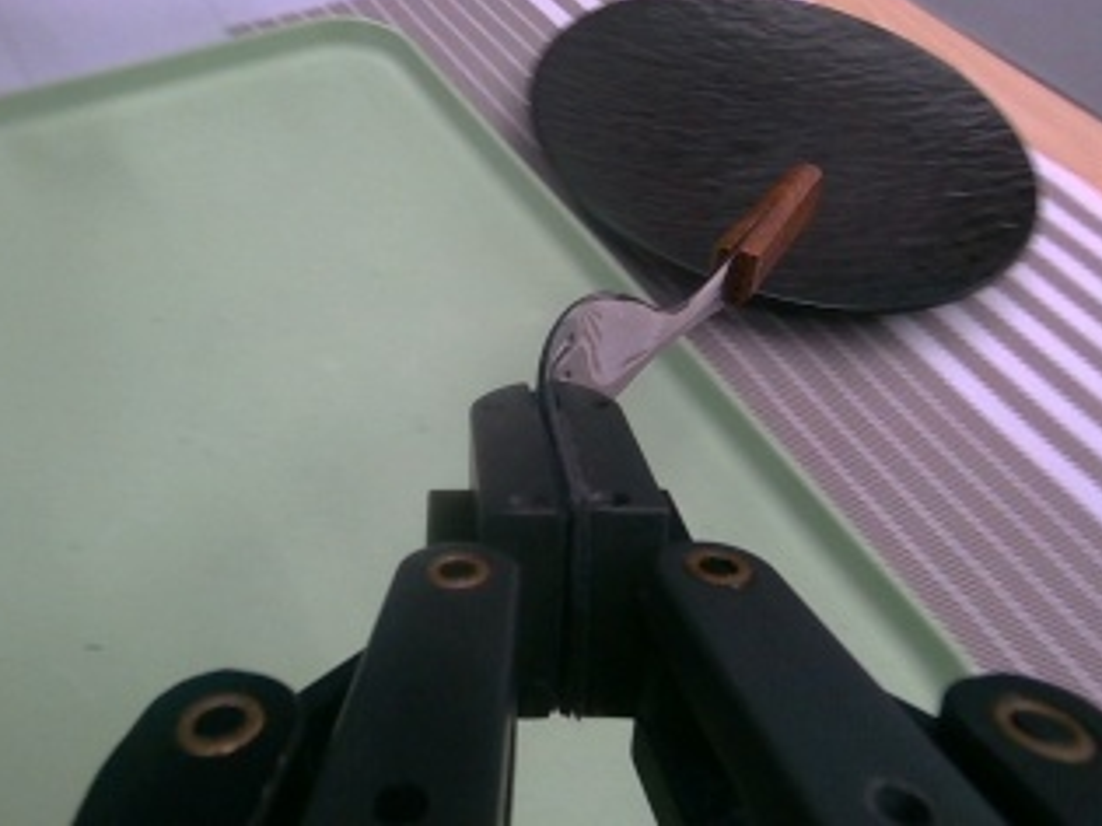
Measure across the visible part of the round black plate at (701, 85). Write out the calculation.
Physical size ≈ 20.8 cm
Opposite edges: (543, 63), (1028, 235)
Apparent size = √((1028 - 543)² + (235 - 63)²) = 515 px
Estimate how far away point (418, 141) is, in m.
0.321
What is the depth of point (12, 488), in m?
0.221
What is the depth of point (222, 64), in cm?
33.6
